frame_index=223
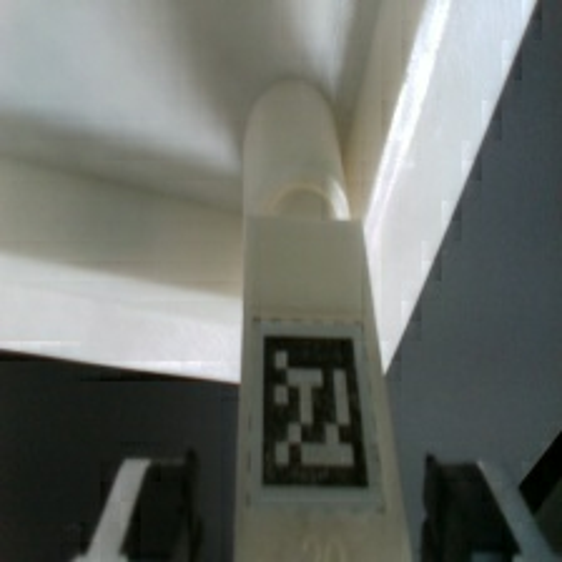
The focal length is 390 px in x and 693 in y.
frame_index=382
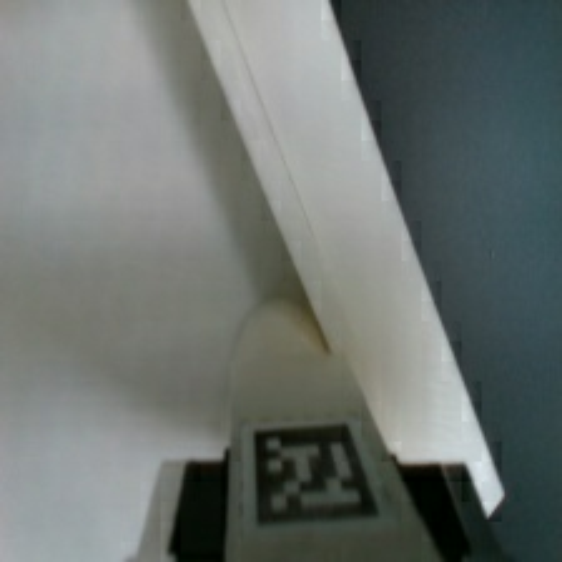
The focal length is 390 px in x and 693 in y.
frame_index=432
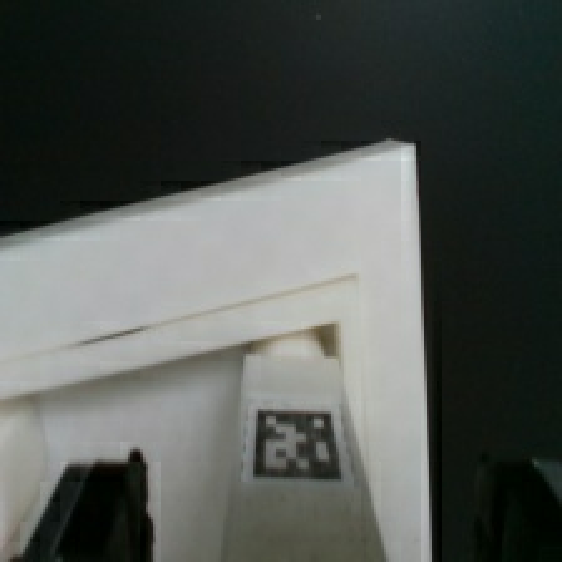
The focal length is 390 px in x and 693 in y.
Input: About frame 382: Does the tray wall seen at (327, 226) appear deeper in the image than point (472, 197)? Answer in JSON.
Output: {"result": false}
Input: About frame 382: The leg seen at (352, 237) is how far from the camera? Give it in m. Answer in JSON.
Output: {"result_m": 0.103}
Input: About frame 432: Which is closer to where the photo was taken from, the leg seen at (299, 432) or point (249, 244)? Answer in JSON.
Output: {"result": "leg seen at (299, 432)"}
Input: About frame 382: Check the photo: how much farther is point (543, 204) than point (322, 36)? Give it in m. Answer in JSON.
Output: {"result_m": 0.041}
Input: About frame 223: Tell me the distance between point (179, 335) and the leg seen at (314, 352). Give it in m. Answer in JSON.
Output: {"result_m": 0.066}
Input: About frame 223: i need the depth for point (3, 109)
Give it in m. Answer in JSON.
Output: {"result_m": 0.123}
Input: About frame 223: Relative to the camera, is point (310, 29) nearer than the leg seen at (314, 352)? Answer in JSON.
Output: {"result": false}
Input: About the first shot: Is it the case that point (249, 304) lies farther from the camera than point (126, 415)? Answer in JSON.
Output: {"result": false}
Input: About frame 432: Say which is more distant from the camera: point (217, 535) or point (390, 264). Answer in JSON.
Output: {"result": "point (217, 535)"}
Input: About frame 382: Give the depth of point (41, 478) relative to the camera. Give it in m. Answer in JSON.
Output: {"result_m": 0.131}
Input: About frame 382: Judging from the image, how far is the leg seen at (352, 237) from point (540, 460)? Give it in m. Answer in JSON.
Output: {"result_m": 0.103}
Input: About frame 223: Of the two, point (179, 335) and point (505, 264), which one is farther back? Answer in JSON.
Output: {"result": "point (505, 264)"}
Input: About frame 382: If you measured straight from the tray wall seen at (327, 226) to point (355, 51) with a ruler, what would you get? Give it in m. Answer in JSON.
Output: {"result_m": 0.040}
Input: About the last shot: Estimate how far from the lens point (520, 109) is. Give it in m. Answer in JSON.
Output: {"result_m": 0.149}
